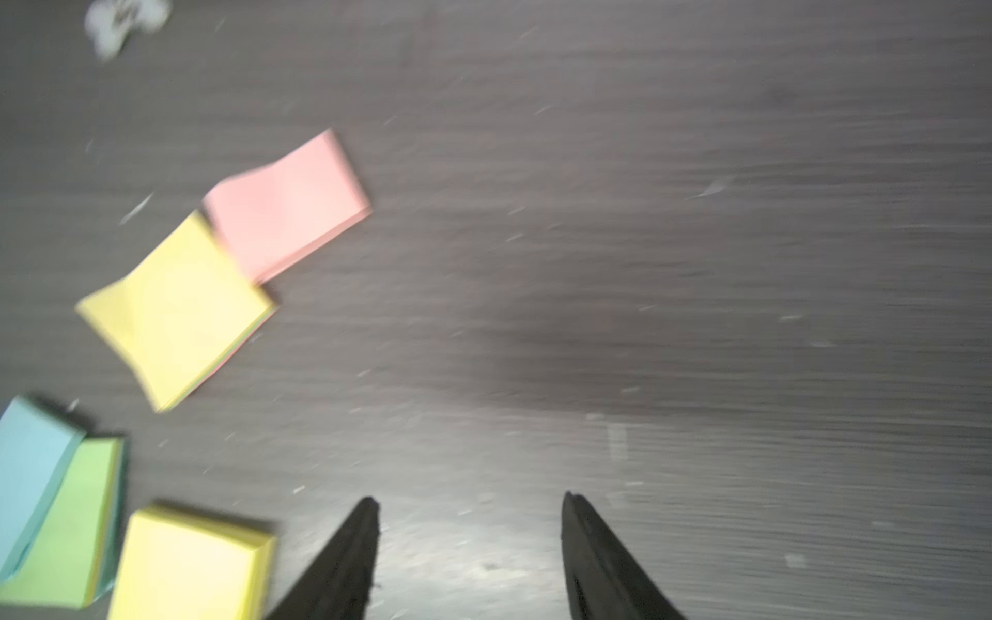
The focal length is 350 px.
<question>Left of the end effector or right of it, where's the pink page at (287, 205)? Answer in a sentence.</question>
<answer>To reach the pink page at (287, 205), the hand has to go left.</answer>
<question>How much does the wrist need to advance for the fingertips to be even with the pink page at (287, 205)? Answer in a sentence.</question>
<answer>The forward offset of the pink page at (287, 205) from the gripper's fingertips along the gripper's axis is 13.1 cm.</answer>
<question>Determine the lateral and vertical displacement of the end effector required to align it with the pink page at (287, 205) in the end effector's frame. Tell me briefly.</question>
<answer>The gripper should go 10.5 cm left and 5.2 cm up.</answer>
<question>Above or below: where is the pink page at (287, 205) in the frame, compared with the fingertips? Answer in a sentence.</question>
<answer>In the frame, the pink page at (287, 205) is above the fingertips.</answer>
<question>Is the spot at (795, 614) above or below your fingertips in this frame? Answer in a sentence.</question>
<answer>The spot at (795, 614) appears below the fingertips in the frame.</answer>
